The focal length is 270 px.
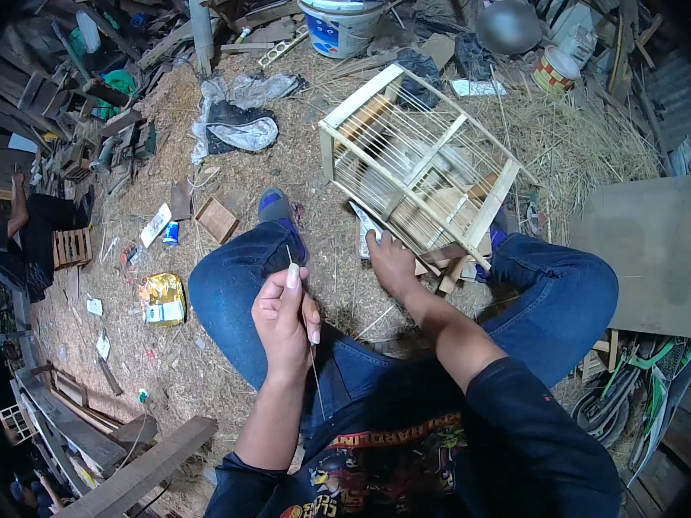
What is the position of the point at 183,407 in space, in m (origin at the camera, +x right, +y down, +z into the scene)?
(-0.729, 0.665, 0.898)

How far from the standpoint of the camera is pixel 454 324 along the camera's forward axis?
0.374 m

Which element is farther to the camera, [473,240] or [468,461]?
[473,240]

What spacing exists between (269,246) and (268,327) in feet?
1.085

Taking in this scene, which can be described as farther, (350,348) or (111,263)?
(111,263)

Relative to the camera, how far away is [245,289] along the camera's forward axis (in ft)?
1.267

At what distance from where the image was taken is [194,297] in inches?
14.82

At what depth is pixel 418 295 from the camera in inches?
18.66

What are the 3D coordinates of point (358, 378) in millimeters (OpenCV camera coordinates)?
(24, 214, 443)

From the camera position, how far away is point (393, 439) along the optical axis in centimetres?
29.6

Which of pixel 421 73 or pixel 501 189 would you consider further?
pixel 421 73

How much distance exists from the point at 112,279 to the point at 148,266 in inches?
13.86

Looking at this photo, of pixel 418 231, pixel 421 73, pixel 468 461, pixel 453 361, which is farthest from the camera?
pixel 421 73

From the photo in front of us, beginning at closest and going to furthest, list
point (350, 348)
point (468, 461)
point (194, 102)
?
point (468, 461), point (350, 348), point (194, 102)

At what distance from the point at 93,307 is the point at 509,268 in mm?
1974

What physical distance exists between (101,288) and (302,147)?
132.3 cm

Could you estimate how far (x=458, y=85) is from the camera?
77.2 centimetres

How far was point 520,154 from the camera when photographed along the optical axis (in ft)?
2.509

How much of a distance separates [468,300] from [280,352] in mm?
721

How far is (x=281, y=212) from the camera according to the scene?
2.725 feet

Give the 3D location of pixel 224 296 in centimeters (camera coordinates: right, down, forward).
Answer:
(-18.1, 5.6, 36.9)

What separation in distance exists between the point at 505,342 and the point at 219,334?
0.474 m

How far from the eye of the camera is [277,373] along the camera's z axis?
0.945ft
